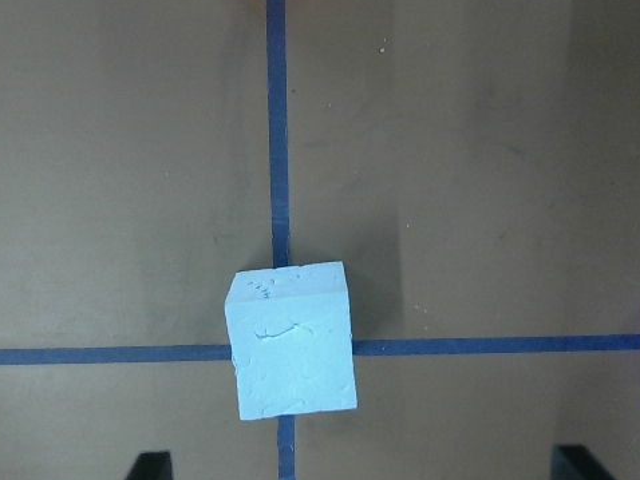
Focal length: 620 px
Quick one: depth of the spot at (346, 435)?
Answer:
0.376 m.
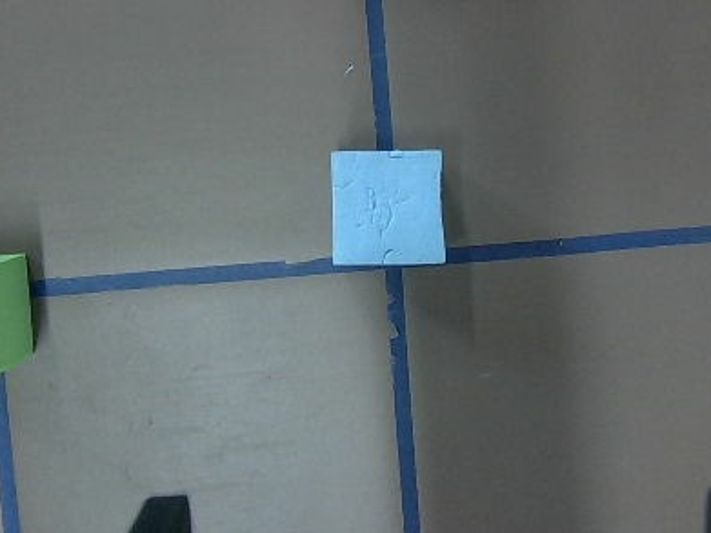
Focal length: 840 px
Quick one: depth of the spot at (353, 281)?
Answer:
0.502 m.
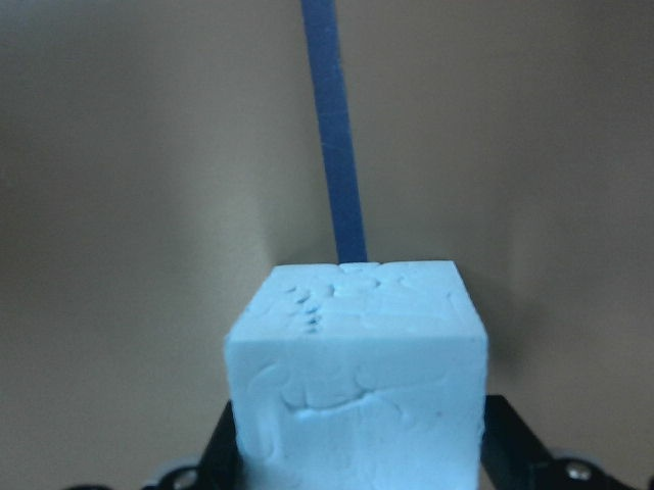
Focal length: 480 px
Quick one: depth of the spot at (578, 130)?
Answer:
0.145 m.
